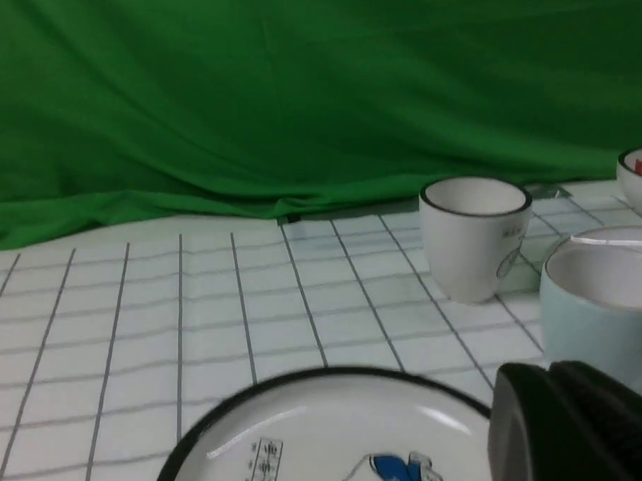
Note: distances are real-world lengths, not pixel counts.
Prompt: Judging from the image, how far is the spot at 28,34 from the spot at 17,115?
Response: Somewhere around 7.4 centimetres.

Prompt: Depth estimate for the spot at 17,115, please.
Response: Around 58.6 centimetres.

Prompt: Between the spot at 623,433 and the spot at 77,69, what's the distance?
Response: I'd say 58.5 centimetres.

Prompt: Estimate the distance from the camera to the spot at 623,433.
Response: Approximately 9.4 centimetres.

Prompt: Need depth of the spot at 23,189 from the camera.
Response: Its depth is about 60.9 centimetres.

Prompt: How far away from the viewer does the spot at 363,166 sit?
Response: Close to 65.6 centimetres.

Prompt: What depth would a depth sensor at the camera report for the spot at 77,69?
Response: I'd estimate 58.1 centimetres.

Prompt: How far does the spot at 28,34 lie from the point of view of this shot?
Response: The spot at 28,34 sits about 56.2 centimetres away.

